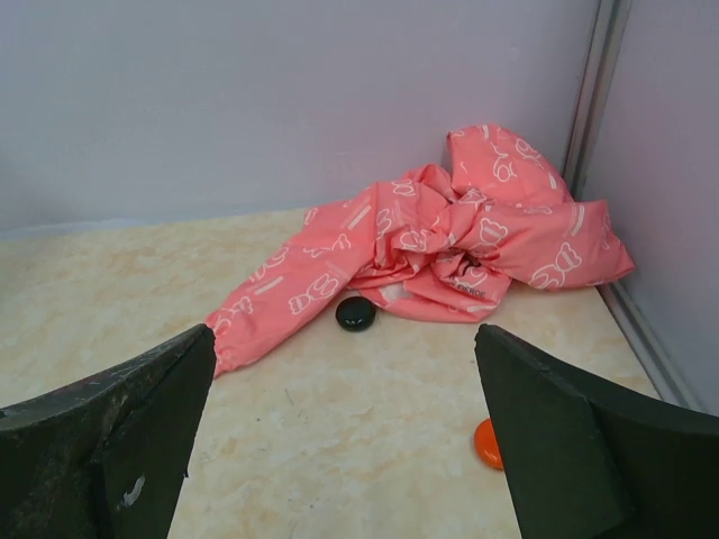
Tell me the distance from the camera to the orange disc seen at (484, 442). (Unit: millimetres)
around 395 mm

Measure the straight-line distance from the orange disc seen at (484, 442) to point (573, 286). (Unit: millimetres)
around 233 mm

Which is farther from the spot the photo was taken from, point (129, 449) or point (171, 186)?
point (171, 186)

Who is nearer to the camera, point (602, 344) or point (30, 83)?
point (602, 344)

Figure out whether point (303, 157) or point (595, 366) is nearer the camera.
point (595, 366)

